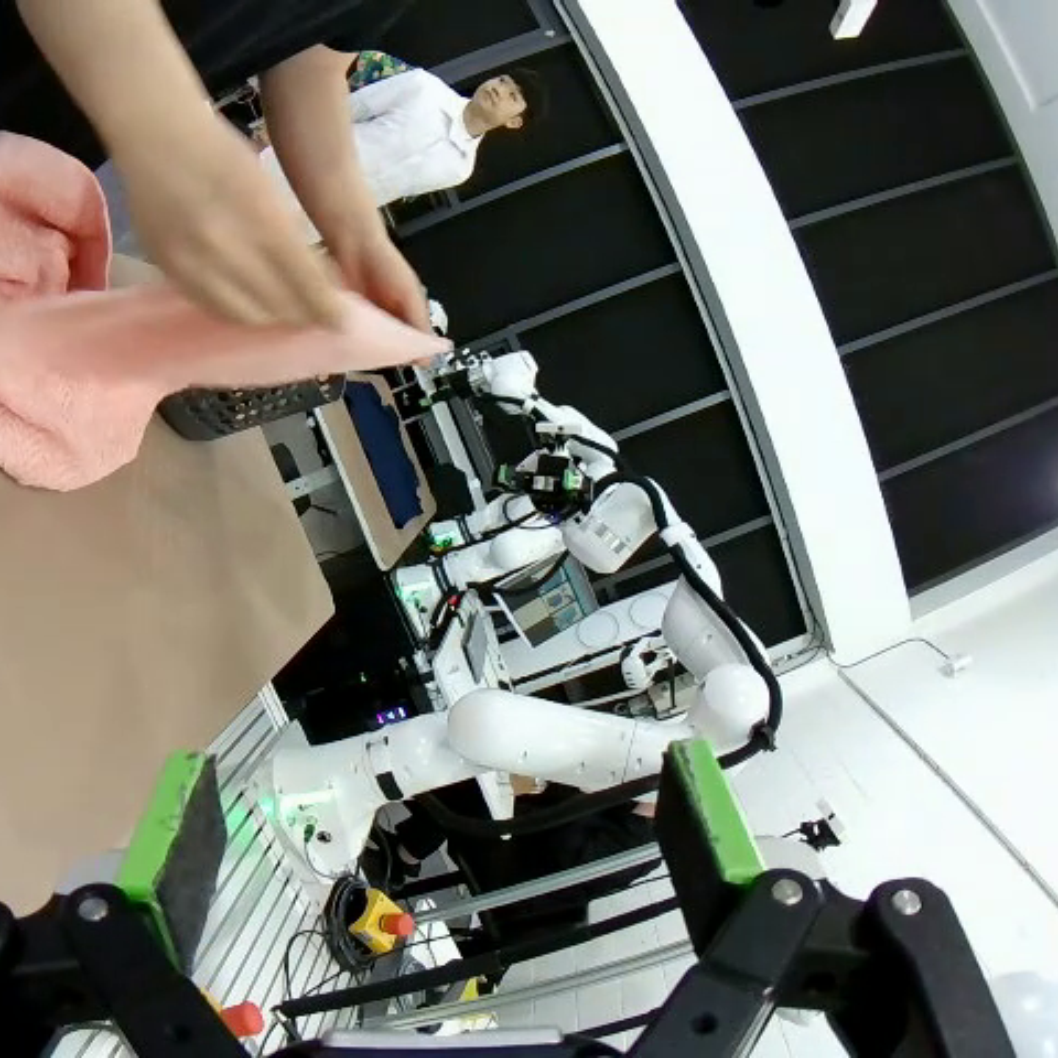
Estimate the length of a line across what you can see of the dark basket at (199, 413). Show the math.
Actual size ≈ 20.7 cm
Edge pixels: (164, 417), (329, 402)
Size in pixels = √((329 − 164)² + (417 − 402)²) = 166 px
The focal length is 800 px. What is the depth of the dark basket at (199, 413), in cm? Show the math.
Depth = focal length × actual size ÷ size in pixels = 800 × 20.7 ÷ 166 = 99.8 cm
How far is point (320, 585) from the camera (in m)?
1.26
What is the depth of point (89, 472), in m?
0.68
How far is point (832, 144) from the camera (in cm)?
378.2
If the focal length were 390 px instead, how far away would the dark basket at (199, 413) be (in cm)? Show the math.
Depth = focal length × actual size ÷ size in pixels = 390 × 20.7 ÷ 166 = 48.6 cm
